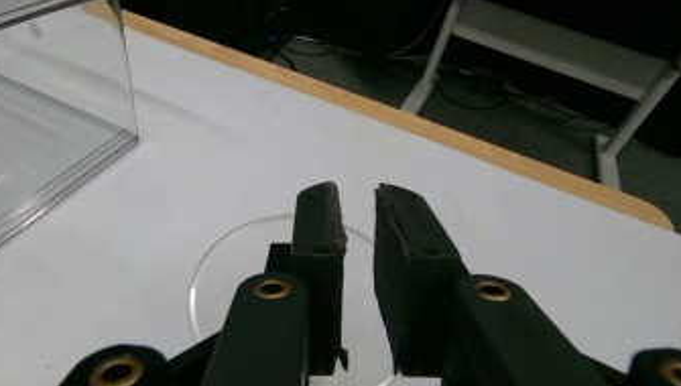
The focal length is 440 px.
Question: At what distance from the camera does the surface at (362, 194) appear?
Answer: The distance between the lens and the surface at (362, 194) is 318 millimeters.

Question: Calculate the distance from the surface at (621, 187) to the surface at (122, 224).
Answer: Between the surface at (621, 187) and the surface at (122, 224), the distance is 1737 millimeters.

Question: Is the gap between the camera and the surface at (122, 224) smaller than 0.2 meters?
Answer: nope

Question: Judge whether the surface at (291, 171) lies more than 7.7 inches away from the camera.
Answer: yep

